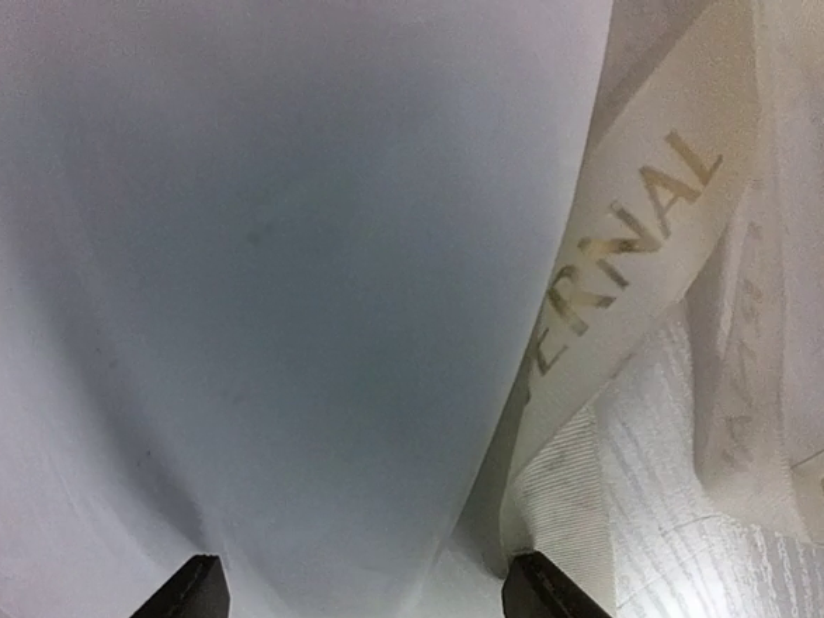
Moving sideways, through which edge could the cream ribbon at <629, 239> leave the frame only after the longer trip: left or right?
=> Left.
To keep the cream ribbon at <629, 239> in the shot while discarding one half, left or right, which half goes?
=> Left.
